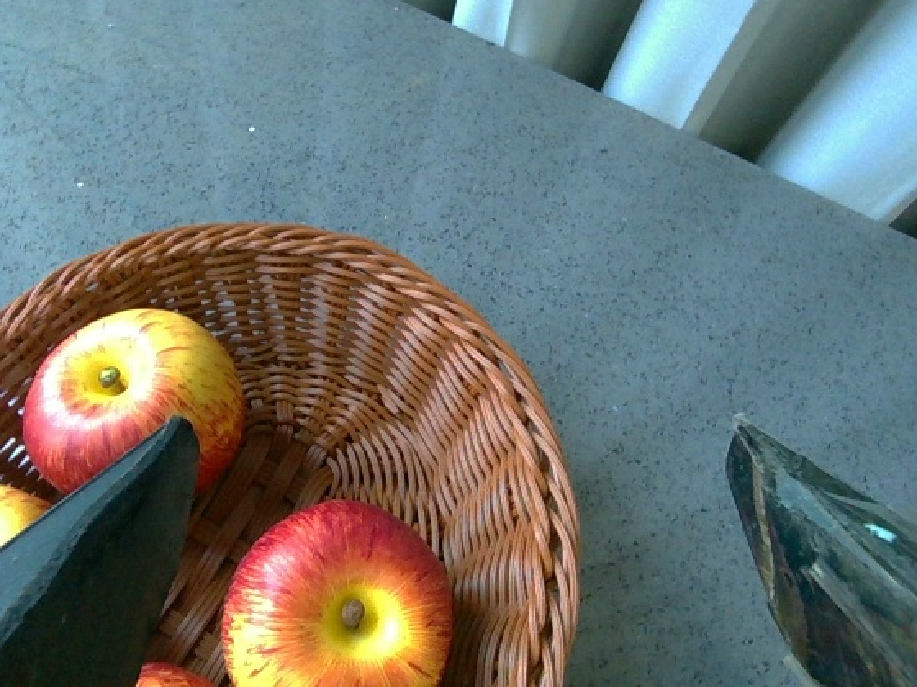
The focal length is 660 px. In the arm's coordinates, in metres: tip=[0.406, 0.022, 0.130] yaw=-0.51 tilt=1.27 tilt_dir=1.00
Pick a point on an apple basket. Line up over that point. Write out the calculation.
Apple basket: at (388, 399)
Spot straight below the gripper: (340, 643)
Offset right in the picture ~ 0.019 m
Offset up in the picture ~ 0.107 m
Picture right, in the arm's axes = (cos(yaw), sin(yaw)) = (cos(-0.51), sin(-0.51)) = (0.873, -0.488)
Picture up, in the arm's axes = (-sin(yaw), cos(yaw)) = (0.488, 0.873)
Move = offset right * picture right + offset up * picture up = 0.019 * (0.873, -0.488) + 0.107 * (0.488, 0.873) = (0.069, 0.084) m
Target = tip + move = (0.406, 0.022) + (0.069, 0.084) = (0.475, 0.106) m
Distance to move = sqrt(0.069**2 + 0.084**2) = 0.109 m
Lined up before the move (within 0.02 m)? 0.109 >= 0.02, so no
